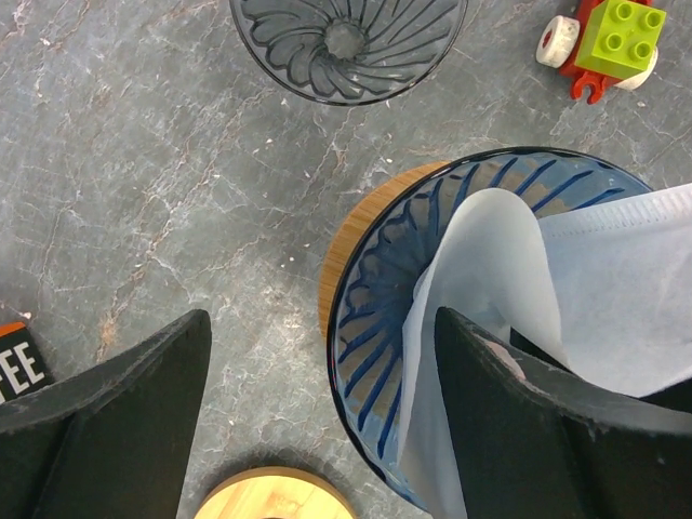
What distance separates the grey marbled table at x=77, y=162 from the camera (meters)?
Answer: 0.296
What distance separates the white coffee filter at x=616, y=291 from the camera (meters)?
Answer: 0.124
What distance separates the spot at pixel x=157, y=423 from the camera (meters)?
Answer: 0.100
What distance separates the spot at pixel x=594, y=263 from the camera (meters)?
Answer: 0.128
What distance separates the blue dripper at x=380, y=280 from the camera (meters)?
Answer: 0.127
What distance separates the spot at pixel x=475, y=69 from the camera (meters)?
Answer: 0.299
